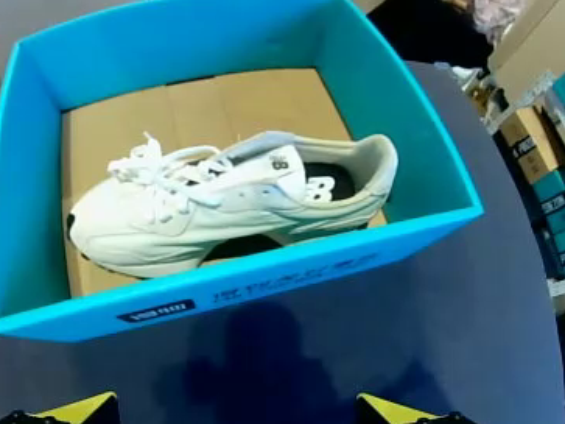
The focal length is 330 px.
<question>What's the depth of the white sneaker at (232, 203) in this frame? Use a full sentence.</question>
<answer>Relative to the camera, the white sneaker at (232, 203) sits at a depth of 0.231m.</answer>
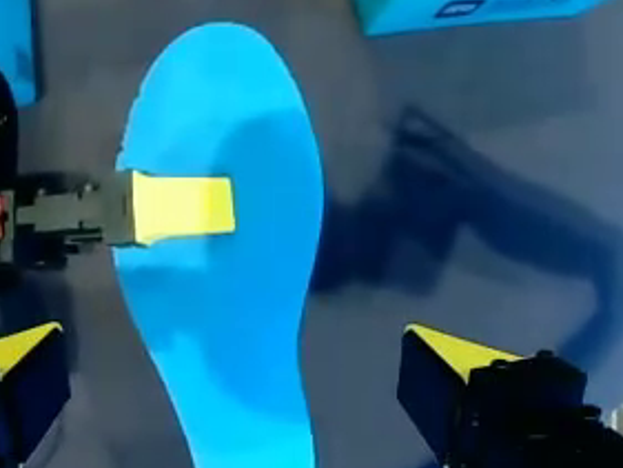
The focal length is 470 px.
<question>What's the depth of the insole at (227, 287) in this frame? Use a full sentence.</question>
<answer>Relative to the camera, the insole at (227, 287) sits at a depth of 0.188m.</answer>
